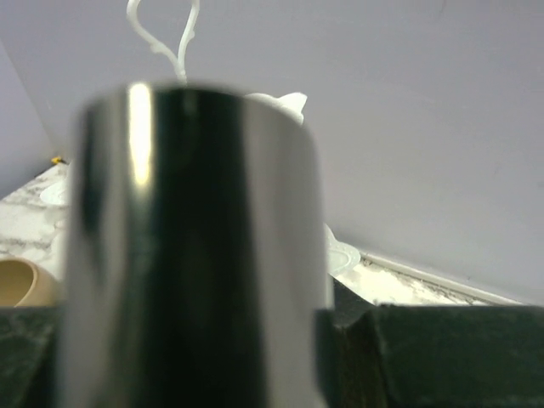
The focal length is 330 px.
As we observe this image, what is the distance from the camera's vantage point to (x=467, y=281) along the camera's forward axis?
0.47 m

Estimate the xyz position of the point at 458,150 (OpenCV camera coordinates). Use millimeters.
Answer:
(206, -62, 369)

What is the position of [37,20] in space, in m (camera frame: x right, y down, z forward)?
(-0.362, -0.283, 0.503)

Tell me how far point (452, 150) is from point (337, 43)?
0.17 meters

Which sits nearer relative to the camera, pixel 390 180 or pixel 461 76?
pixel 461 76

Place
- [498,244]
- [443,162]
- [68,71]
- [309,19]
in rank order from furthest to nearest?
[68,71]
[498,244]
[443,162]
[309,19]

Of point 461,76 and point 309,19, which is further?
point 309,19

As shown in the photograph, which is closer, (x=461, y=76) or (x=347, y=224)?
(x=461, y=76)

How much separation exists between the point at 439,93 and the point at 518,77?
0.218 feet

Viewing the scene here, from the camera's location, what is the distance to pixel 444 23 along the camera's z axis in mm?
306

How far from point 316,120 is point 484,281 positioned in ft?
1.05

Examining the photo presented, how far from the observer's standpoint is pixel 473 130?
351 mm

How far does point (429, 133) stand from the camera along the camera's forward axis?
1.215 ft

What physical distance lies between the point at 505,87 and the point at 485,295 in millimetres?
280

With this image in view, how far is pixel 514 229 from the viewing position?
1.301 feet

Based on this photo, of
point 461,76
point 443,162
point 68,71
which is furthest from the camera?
point 68,71

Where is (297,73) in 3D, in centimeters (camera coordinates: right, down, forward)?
(2.7, -15.6, 39.1)

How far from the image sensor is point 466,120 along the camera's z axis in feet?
1.14

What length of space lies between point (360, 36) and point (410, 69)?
6.1 centimetres

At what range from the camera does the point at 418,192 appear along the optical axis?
1.375 feet

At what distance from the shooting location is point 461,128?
0.35m

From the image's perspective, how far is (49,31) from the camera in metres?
0.51

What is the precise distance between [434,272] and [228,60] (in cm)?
40.6
